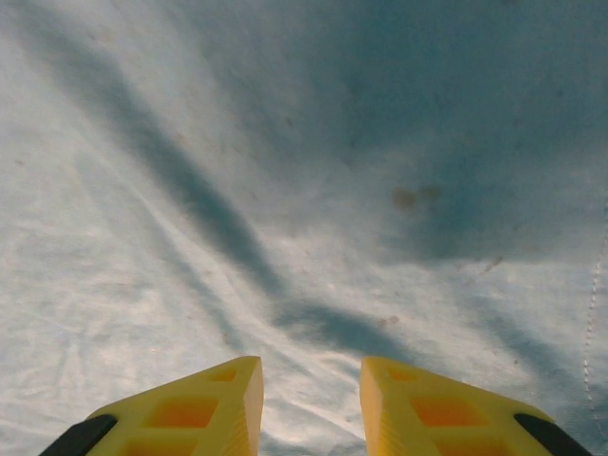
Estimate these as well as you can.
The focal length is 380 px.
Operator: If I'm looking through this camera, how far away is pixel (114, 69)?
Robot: 10.5 cm
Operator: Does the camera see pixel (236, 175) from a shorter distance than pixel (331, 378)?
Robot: yes
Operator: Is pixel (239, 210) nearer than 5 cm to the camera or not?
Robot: no
